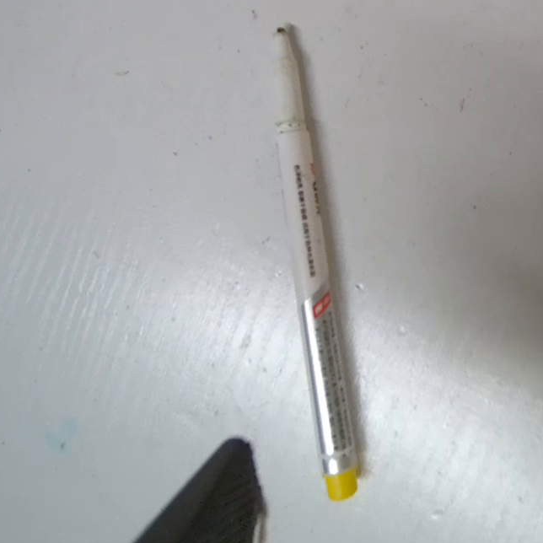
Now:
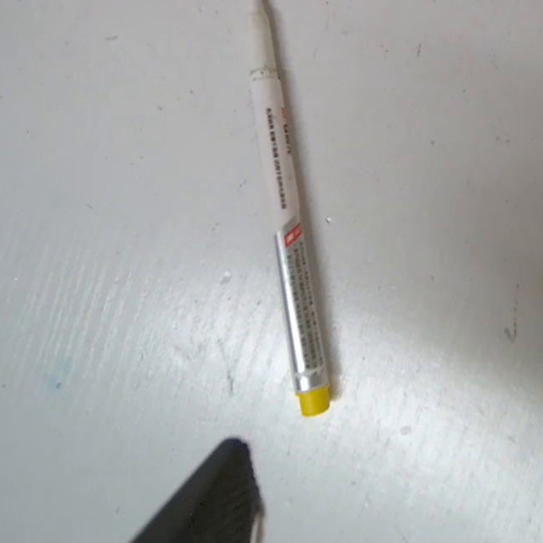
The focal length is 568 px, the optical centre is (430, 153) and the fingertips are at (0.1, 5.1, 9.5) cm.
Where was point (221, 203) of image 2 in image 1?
[241, 260]
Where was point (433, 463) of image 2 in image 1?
out of view
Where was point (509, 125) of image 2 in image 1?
out of view
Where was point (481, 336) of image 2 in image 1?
[521, 419]
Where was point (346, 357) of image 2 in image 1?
[376, 432]
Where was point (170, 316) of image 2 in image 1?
[185, 379]
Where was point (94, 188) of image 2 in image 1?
[101, 236]
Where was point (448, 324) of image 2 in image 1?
[486, 404]
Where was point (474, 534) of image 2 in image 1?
out of view
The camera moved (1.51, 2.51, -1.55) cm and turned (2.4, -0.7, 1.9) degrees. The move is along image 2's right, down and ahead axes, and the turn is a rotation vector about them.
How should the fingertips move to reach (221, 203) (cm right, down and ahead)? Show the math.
In image 1: (241, 260)
Lens distortion: small
Without the rotation = (241, 260) rotated by (-2.4, 0.7, -1.9) degrees = (251, 291)
Shift in y = 291 − 203 = 88 px
Pixels from centre = 291 − 153 = 138 px
Depth = (focal length × move down − pixels from centre × move ahead) ÷ shift = (568 × 2.51 − 138 × (-1.55)) ÷ 88 = (1425.68 − (-213.9)) ÷ 88 = 1639.58 ÷ 88 = 18.6 cm
Right of the camera = (x − centre x) × depth ÷ focal length = (221 − 430) × 18.6 ÷ 568 = -6.8 cm
Down from the camera = (y − centre y) × depth ÷ focal length = (203 − 153) × 18.6 ÷ 568 = 1.6 cm
Offset = (right, down, depth) − fingertips = (-6.8, 1.6, 18.6) − (0.1, 5.1, 9.5) = (-6.9, -3.5, 9.1) cm
Would the fingertips close on that exact spot? no
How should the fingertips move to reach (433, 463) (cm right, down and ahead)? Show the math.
In image 1: out of view, so can't triangulate
Estimated depth ≈ 17.6 cm
Right of the camera ≈ 0.1 cm
Down from the camera ≈ 9.0 cm
Offset = (right, down, depth) − fingertips = (0.1, 9.0, 17.6) − (0.1, 5.1, 9.5) = (0.0, 3.9, 8.1) cm
Would the fingertips close on that exact spot? no
